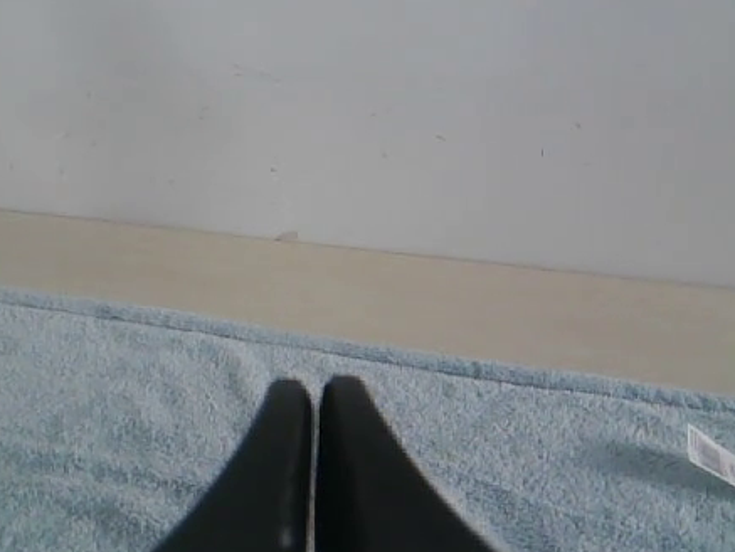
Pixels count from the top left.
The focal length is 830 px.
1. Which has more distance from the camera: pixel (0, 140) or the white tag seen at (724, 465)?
Pixel (0, 140).
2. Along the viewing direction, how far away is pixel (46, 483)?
0.421 m.
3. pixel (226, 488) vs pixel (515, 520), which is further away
Pixel (515, 520).
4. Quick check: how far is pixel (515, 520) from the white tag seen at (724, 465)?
0.119 m.
